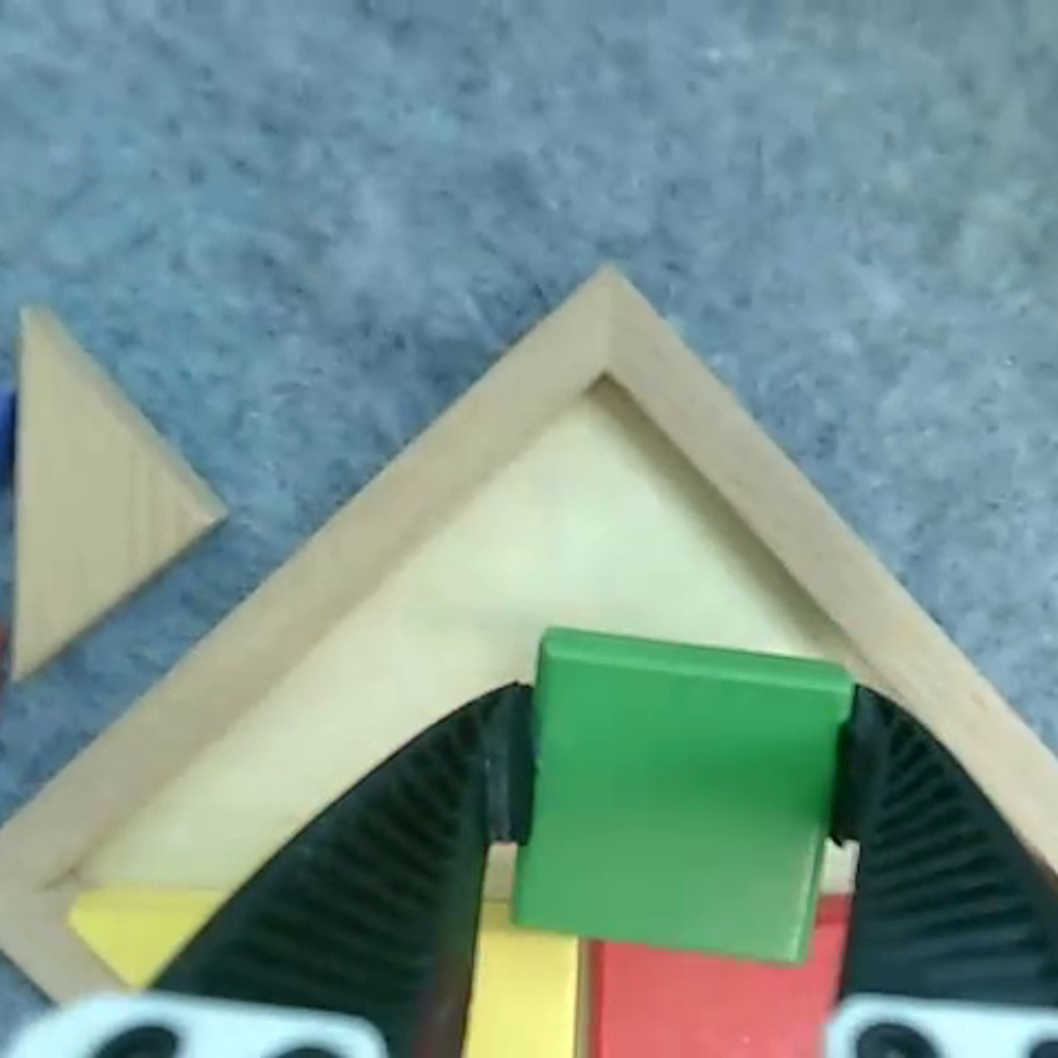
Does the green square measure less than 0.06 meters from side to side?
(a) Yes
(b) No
a
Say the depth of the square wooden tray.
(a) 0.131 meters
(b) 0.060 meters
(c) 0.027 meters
a
